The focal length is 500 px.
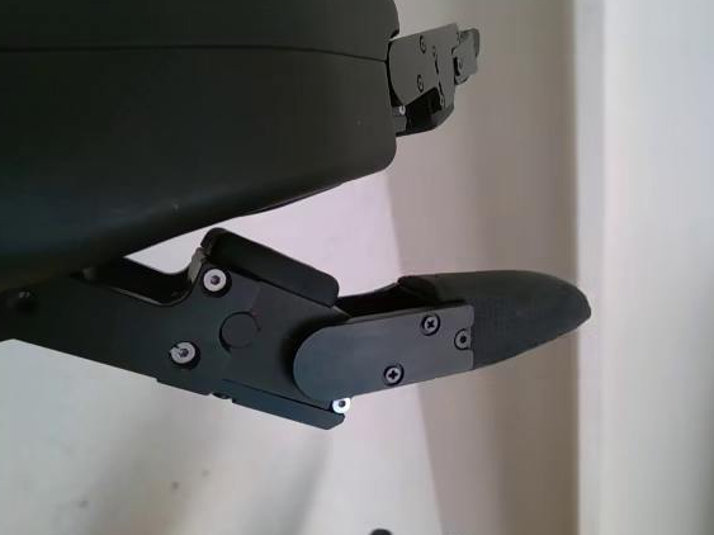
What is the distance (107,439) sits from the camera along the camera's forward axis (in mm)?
206

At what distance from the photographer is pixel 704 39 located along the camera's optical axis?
40.8 cm

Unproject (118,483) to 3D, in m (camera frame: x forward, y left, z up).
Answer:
(0.210, 0.103, -0.093)

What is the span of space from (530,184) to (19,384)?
17.86 inches

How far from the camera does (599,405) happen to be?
0.57m

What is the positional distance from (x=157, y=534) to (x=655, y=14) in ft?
1.69

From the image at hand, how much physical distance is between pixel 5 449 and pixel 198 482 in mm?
108

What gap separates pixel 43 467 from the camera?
0.18 metres

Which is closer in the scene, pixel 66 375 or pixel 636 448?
pixel 66 375

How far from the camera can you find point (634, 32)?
42.3 cm

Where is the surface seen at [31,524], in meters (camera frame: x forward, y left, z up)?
(0.174, 0.117, -0.092)

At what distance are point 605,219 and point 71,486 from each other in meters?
0.48

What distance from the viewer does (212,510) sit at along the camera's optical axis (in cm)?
26.4

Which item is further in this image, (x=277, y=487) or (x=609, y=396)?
(x=609, y=396)

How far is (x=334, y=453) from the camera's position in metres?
0.40

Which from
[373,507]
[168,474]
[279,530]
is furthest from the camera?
[373,507]

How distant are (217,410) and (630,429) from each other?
1.693 feet

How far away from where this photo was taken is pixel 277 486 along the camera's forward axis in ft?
1.06

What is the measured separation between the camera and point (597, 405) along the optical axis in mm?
575

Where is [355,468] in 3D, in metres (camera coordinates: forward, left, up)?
(0.442, 0.001, -0.180)

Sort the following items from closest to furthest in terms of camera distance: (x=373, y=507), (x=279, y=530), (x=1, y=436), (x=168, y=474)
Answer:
(x=1, y=436)
(x=168, y=474)
(x=279, y=530)
(x=373, y=507)

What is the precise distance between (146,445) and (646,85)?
0.47 metres

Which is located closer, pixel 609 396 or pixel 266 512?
pixel 266 512
